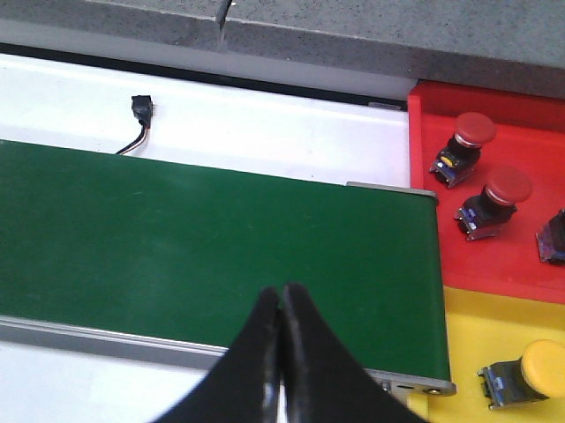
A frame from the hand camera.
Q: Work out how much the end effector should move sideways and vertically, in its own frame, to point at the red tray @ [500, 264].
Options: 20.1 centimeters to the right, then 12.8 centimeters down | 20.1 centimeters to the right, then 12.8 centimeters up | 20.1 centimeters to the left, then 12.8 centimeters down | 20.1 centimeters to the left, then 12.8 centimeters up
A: 20.1 centimeters to the right, then 12.8 centimeters down
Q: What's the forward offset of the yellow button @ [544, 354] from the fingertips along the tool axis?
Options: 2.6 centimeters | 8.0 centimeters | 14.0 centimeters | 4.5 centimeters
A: 14.0 centimeters
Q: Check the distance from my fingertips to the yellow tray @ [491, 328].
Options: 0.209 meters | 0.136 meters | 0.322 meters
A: 0.322 meters
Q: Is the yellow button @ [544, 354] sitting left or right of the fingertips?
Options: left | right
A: right
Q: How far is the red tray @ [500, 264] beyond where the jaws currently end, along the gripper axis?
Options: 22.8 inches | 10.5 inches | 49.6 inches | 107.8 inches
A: 10.5 inches
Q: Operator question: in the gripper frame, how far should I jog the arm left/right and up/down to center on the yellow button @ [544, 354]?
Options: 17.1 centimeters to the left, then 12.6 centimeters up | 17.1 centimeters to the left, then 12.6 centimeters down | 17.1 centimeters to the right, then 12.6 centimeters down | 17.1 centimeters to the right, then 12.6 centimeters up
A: 17.1 centimeters to the right, then 12.6 centimeters down
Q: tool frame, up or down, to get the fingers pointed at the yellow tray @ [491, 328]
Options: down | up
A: down
